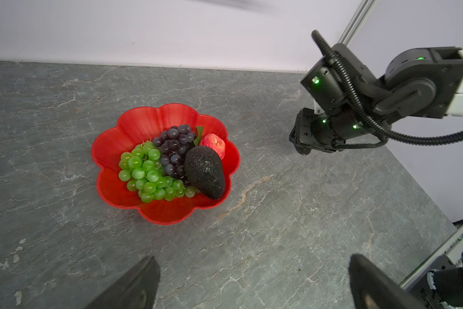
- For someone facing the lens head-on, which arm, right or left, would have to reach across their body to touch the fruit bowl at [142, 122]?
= left
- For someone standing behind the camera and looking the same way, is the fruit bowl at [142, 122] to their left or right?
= left
